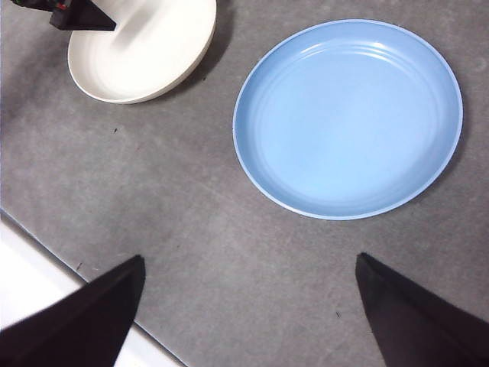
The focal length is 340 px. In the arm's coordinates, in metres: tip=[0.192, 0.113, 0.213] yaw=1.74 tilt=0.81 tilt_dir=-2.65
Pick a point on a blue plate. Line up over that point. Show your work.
Blue plate: at (348, 115)
Where the gripper would land: (321, 300)
Offset right in the picture ≈ 0.039 m
Offset up in the picture ≈ 0.167 m
Picture right, in the arm's axes = (cos(yaw), sin(yaw)) = (cos(1.74), sin(1.74)) = (-0.168, 0.986)
Picture up, in the arm's axes = (-sin(yaw), cos(yaw)) = (-0.986, -0.168)
Move = offset right × picture right + offset up × picture up = 0.039 × (-0.168, 0.986) + 0.167 × (-0.986, -0.168) = (-0.171, 0.010) m
New position = tip + move = (0.192, 0.113) + (-0.171, 0.010) = (0.021, 0.123) m
Length of the move = √((-0.171)² + 0.010²) = 0.171 m
Lined up before the move (within 0.02 m)? 0.171 ≥ 0.02, so no
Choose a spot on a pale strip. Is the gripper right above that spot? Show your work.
Pale strip: at (30, 275)
Where the gripper would land: (321, 300)
Offset right in the picture ≈ -0.309 m
Offset up in the picture ≈ 0.027 m
Picture right, in the arm's axes = (cos(yaw), sin(yaw)) = (cos(1.74), sin(1.74)) = (-0.168, 0.986)
Picture up, in the arm's axes = (-sin(yaw), cos(yaw)) = (-0.986, -0.168)
Move = offset right × picture right + offset up × picture up = -0.309 × (-0.168, 0.986) + 0.027 × (-0.986, -0.168) = (0.025, -0.309) m
New position = tip + move = (0.192, 0.113) + (0.025, -0.309) = (0.217, -0.196) m
Length of the move = √(0.025² + (-0.309)²) = 0.310 m
Lined up (within 0.02 m)? 0.310 ≥ 0.02, so no
